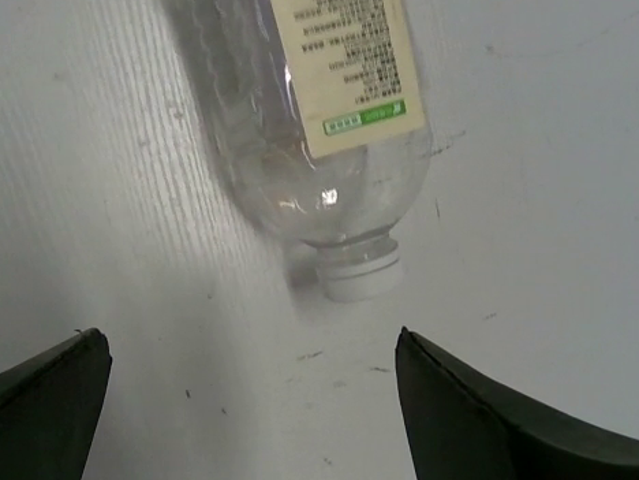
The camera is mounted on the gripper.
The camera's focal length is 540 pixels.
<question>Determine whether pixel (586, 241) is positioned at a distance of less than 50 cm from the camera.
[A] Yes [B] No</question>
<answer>[A] Yes</answer>
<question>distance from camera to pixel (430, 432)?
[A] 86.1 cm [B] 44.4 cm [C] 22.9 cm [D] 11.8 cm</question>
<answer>[D] 11.8 cm</answer>
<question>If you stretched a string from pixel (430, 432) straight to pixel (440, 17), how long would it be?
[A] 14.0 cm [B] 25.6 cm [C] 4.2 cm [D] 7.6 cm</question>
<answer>[B] 25.6 cm</answer>
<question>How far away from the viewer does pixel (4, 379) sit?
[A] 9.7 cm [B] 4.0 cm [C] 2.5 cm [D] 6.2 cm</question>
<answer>[A] 9.7 cm</answer>
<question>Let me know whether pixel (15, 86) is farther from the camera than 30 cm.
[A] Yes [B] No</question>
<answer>[B] No</answer>
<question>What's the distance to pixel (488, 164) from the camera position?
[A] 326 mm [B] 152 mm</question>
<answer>[A] 326 mm</answer>
